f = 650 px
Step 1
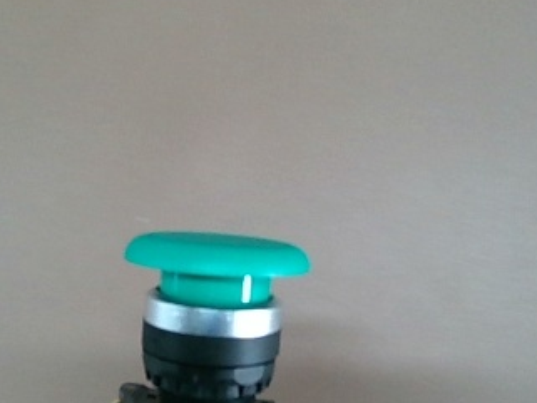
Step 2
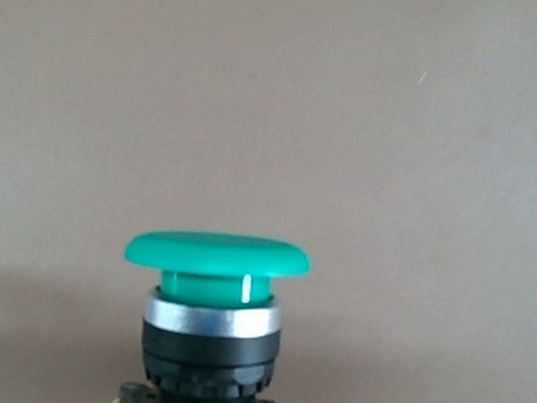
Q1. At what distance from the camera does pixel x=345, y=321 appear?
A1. That's 34.2 cm.

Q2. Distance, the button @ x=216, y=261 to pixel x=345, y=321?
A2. About 22.7 cm apart.

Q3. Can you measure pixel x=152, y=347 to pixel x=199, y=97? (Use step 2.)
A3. It comes to 25.6 cm.

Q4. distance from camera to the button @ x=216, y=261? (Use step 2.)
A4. The button @ x=216, y=261 sits about 12.7 cm away.

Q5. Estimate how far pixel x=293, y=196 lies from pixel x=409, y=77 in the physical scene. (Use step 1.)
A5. I get 8.3 cm.

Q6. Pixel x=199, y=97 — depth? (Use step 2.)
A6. I'd say 37.3 cm.

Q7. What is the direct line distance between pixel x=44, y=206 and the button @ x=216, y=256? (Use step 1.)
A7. About 26.4 cm apart.

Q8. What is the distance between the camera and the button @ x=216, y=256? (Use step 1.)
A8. Approximately 12.7 cm.

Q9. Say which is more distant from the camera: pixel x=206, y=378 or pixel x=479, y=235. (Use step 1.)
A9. Pixel x=479, y=235 sits farther back.

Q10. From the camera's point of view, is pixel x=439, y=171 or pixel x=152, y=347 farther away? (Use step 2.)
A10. pixel x=439, y=171

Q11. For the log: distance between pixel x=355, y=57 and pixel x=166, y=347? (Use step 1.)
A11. My estimate is 24.8 cm.

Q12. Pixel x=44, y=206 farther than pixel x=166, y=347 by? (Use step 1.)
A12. Pixel x=44, y=206 sits 23.4 cm further back.

